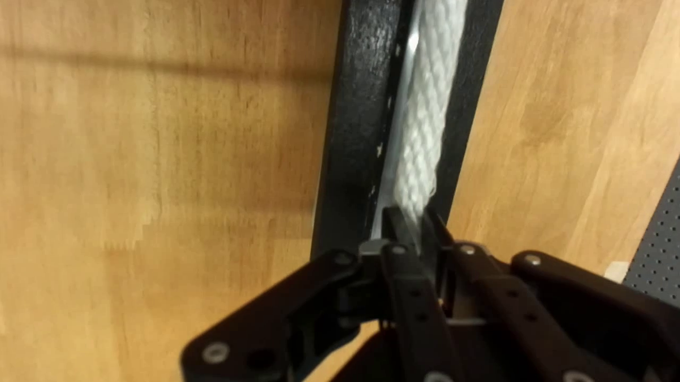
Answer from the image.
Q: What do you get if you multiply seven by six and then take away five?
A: Thirty-seven
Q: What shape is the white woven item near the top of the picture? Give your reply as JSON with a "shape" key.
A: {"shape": "long and narrow"}
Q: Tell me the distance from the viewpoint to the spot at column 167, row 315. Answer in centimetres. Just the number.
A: 25.2
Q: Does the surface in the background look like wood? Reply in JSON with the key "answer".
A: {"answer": "yes"}
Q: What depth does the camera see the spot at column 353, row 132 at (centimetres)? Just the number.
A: 17.4
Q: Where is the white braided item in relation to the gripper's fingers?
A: The end of the white braided item is at the tips of the gripper's fingers.
